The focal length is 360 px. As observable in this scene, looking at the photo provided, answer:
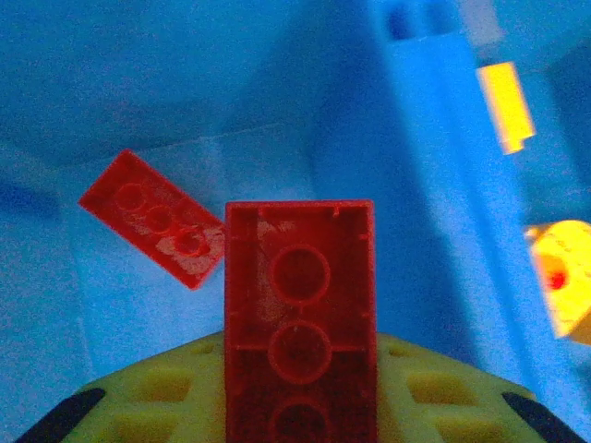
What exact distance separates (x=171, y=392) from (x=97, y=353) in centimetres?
12.3

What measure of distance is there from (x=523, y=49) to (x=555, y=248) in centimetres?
10.5

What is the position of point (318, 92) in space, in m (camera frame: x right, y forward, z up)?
(0.010, 0.153, 0.055)

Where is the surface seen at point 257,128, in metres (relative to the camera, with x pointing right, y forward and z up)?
(-0.020, 0.190, 0.049)

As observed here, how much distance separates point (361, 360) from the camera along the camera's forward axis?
0.247ft

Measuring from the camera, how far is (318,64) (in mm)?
143

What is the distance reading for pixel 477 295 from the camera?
0.083 meters

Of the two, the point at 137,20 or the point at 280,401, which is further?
the point at 137,20

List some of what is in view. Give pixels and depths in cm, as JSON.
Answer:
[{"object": "held red brick", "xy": [300, 323], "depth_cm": 7.4}]

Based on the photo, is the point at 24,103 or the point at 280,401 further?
the point at 24,103

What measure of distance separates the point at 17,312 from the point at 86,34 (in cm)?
9.8

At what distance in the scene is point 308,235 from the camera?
8.0cm

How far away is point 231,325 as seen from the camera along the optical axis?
75 millimetres

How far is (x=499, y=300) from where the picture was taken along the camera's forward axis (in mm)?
83

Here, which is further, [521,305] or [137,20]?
[137,20]

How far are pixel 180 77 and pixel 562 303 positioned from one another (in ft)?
0.635

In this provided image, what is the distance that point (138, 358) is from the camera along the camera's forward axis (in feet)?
0.567

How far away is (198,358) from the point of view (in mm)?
75
